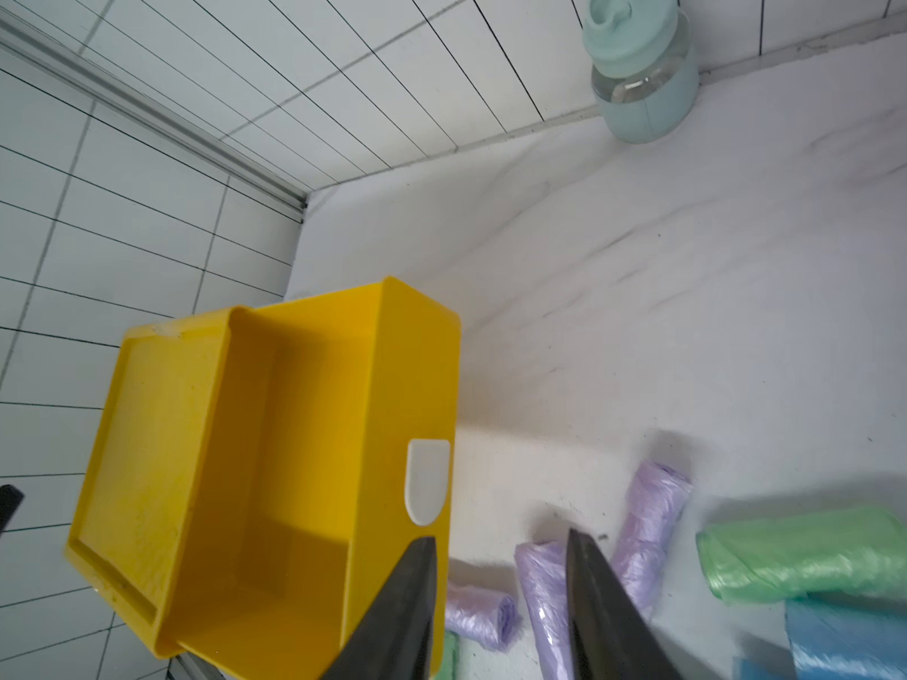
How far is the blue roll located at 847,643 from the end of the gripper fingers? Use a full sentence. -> The Euclidean distance from the gripper fingertips to the blue roll located at 847,643 is 0.239 meters.
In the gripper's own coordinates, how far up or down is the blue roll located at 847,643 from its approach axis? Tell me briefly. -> Go 0.140 meters down.
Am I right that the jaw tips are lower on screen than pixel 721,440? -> Yes.
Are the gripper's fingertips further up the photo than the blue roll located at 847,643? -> Yes.
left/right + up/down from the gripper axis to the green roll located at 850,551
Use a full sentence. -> It's 0.192 meters right and 0.103 meters down in the gripper's frame.
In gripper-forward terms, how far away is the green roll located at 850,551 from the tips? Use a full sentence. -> Counting only the direction the gripper points, the green roll located at 850,551 is ahead of the jaw tips by 0.078 meters.
